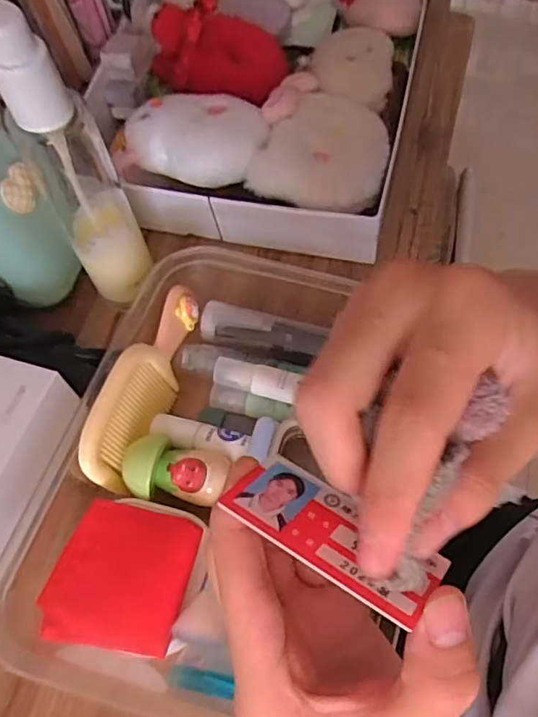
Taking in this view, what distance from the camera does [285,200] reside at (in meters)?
0.41

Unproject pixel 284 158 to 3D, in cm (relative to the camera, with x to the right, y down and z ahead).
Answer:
(1.5, -12.5, 41.1)

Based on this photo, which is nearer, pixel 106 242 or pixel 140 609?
pixel 140 609

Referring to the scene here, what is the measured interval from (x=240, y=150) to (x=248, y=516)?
0.981ft

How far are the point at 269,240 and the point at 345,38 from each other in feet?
0.55

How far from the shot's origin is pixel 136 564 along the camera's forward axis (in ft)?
0.96

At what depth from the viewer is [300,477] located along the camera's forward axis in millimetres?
188

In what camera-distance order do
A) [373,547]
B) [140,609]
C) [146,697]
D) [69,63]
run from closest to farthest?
1. [373,547]
2. [146,697]
3. [140,609]
4. [69,63]

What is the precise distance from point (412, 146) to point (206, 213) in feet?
0.60

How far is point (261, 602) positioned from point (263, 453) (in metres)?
0.16

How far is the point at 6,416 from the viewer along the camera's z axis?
33.9cm

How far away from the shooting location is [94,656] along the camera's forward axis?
0.28m

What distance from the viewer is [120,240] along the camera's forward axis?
380 millimetres

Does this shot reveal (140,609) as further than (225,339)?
No

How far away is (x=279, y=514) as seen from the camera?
17.3 cm

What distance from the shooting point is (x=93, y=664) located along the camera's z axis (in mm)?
281

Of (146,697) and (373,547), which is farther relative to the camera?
(146,697)

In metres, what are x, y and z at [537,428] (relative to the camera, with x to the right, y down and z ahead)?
(0.089, 0.023, 0.175)

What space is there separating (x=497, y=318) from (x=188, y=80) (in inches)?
15.18

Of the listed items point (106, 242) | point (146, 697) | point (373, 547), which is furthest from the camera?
point (106, 242)

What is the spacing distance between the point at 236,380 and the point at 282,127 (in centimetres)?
18.0

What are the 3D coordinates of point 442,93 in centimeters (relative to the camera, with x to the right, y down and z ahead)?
(15.0, -21.3, 51.0)

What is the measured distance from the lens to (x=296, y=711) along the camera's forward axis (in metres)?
0.17
